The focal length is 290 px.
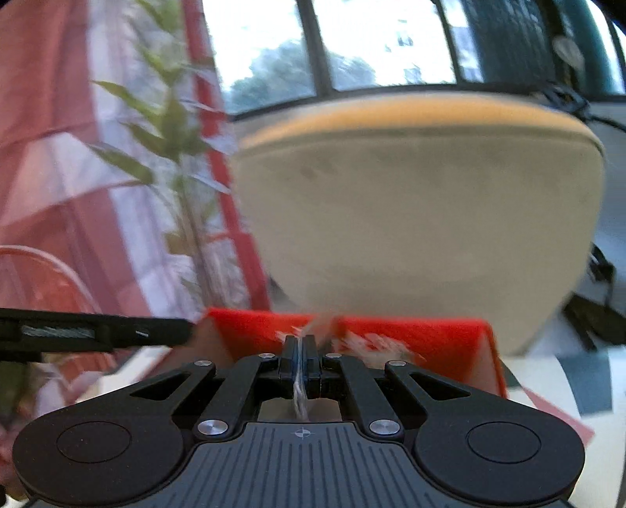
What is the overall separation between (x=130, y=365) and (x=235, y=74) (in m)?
1.75

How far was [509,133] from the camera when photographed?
156mm

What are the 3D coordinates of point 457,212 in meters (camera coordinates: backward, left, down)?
(-0.218, -0.134, -0.051)

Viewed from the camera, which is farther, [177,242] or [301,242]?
[177,242]

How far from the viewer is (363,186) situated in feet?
0.77

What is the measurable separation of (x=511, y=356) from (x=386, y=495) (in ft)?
1.40

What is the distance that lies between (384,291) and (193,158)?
55.7 cm

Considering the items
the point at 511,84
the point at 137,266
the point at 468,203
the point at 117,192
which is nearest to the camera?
the point at 468,203

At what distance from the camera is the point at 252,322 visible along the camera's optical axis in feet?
1.06

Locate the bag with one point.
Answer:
(300, 395)

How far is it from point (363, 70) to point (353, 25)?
0.998ft

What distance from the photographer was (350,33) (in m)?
1.20

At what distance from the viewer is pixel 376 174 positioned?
222mm

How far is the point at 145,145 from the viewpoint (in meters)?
0.51

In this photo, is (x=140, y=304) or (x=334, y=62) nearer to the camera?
(x=140, y=304)

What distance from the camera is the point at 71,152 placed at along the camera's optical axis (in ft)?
1.19

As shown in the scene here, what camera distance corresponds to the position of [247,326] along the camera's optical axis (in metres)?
0.33

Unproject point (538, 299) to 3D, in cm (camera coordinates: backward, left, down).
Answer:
(-26.0, -28.6, 3.2)
